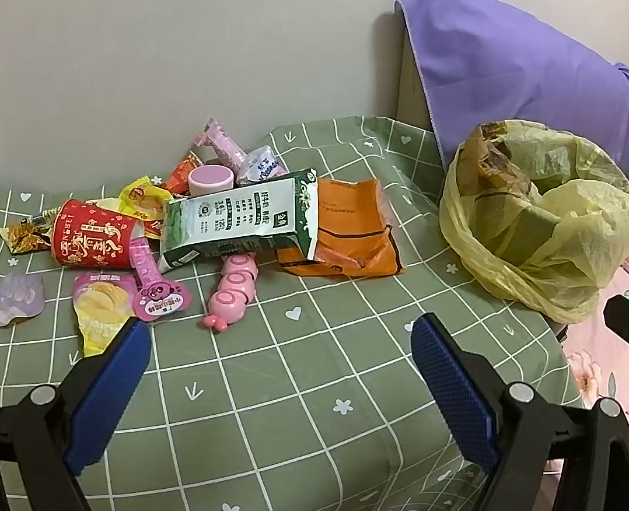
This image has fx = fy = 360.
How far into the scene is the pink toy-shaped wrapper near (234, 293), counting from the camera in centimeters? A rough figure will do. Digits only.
27
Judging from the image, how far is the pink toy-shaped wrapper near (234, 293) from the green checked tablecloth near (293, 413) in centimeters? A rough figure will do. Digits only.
10
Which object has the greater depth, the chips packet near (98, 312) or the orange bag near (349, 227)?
orange bag
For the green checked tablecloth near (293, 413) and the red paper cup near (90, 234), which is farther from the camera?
red paper cup
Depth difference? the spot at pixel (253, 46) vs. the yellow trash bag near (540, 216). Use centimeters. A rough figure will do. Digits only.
11
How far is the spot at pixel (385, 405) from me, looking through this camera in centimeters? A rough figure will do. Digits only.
23
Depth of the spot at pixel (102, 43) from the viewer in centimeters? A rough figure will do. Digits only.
30
